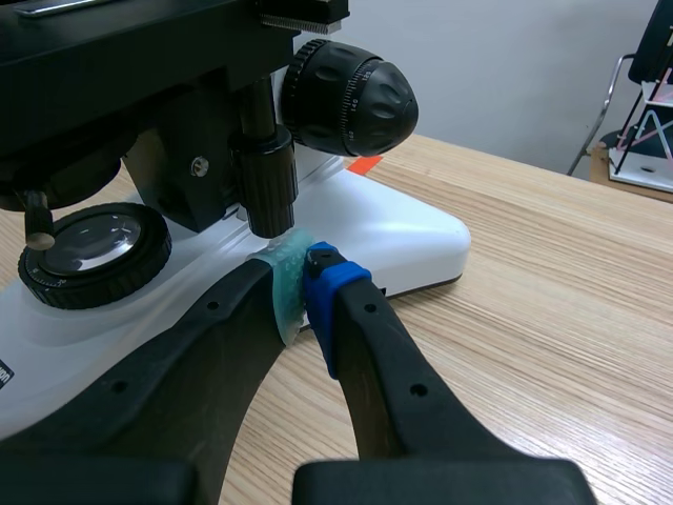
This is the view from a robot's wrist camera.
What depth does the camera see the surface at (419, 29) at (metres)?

1.124 metres

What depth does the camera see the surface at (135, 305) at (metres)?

0.184 metres

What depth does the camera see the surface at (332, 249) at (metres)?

0.120 metres

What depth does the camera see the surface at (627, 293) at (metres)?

0.277 metres

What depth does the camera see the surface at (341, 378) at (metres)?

0.103 metres

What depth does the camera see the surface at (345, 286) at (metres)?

0.101 metres

